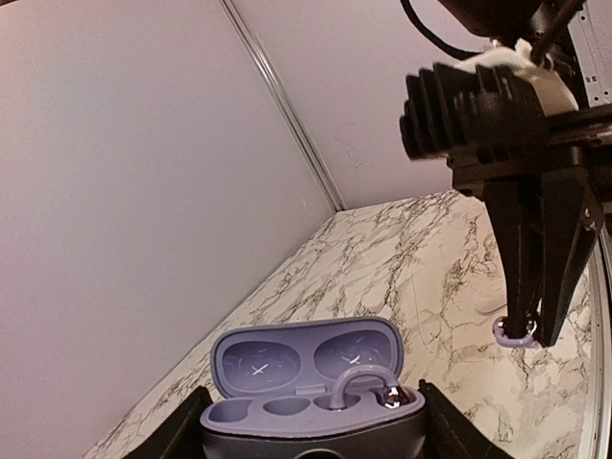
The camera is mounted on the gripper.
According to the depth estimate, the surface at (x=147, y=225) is 638 mm from the camera.
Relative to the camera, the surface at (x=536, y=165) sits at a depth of 113 mm.
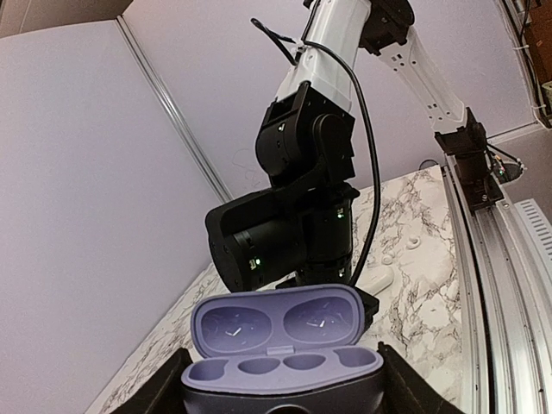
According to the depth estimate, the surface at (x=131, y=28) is 830 mm from the camera.
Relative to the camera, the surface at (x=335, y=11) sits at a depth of 238 mm.
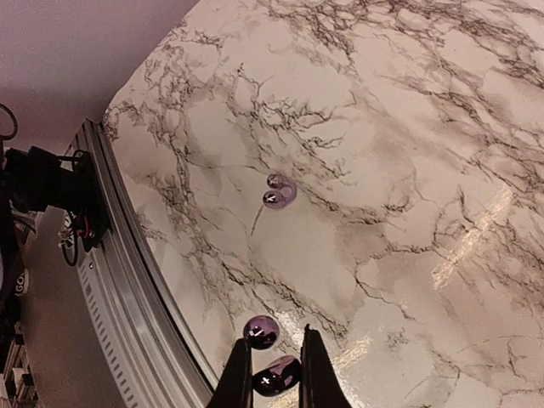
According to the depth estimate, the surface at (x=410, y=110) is 210 mm from the camera.
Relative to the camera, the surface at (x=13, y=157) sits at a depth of 297 mm.
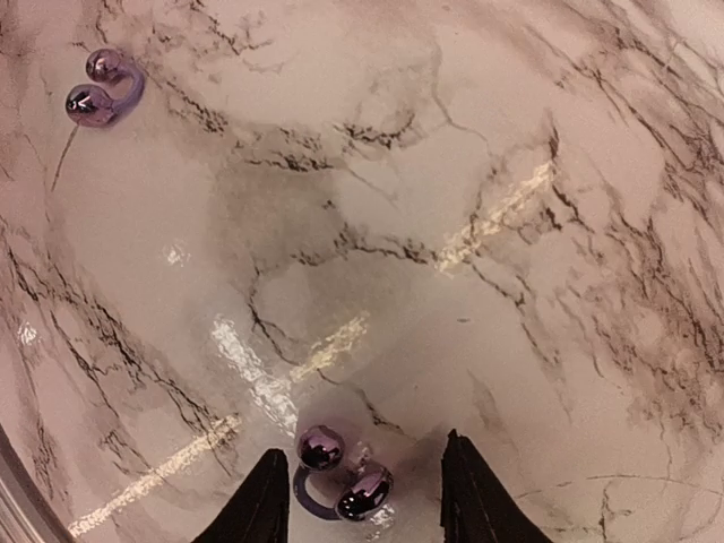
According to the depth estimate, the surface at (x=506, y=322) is 98 mm from the camera.
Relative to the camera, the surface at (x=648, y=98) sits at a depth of 91 mm.
